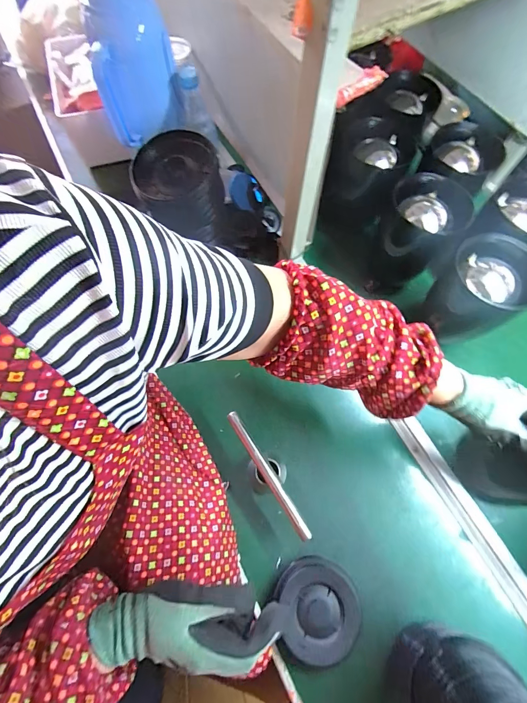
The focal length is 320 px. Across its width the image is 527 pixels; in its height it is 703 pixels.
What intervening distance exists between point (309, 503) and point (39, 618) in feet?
1.176

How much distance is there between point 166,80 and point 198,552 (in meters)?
0.728

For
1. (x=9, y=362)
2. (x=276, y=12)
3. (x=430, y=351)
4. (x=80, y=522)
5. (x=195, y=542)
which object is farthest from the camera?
(x=276, y=12)

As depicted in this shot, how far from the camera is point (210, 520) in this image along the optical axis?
0.427 metres

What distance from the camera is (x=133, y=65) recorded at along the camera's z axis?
52.2 centimetres

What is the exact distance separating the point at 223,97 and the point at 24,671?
923mm

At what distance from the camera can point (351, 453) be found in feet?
1.866

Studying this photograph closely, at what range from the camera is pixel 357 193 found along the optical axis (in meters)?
0.638

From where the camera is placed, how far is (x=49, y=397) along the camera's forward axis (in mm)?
205

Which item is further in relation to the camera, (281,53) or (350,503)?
(350,503)

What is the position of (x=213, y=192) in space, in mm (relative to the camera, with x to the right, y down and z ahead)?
(-88, -279, 569)

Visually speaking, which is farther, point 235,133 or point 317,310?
point 235,133

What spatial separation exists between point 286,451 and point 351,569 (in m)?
0.191

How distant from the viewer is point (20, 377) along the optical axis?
0.600 ft

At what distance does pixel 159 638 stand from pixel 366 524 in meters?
0.347

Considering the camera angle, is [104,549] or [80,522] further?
[104,549]

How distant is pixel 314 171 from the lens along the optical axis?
1.617 ft

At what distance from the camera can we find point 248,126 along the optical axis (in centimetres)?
65.2

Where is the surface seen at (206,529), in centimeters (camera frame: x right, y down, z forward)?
(-7.2, 22.7, 41.3)

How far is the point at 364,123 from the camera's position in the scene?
58.5 centimetres

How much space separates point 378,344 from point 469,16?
2.822ft

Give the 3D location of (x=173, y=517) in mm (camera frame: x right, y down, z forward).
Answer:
(-111, 204, 399)

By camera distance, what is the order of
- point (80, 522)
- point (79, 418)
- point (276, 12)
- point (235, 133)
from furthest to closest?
1. point (235, 133)
2. point (276, 12)
3. point (80, 522)
4. point (79, 418)
